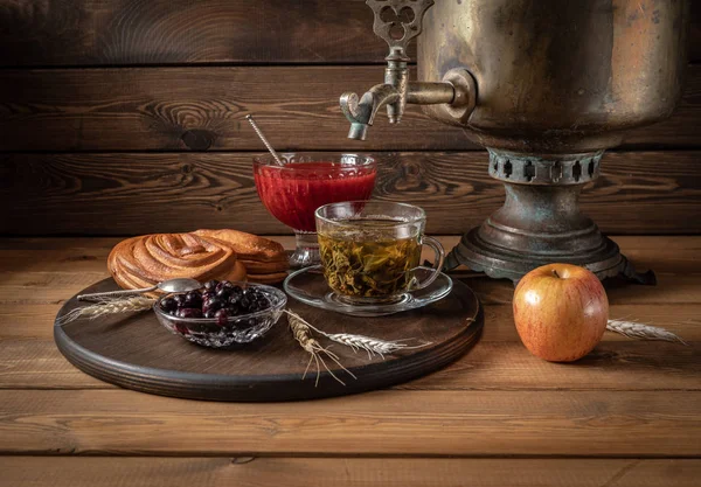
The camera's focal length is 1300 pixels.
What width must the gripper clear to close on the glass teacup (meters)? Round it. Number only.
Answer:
0.11
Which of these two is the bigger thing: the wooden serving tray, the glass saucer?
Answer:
wooden serving tray
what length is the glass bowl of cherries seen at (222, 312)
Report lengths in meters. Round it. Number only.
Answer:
0.10
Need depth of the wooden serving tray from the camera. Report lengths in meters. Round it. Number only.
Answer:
1.04
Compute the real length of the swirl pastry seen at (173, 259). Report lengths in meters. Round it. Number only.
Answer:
0.12
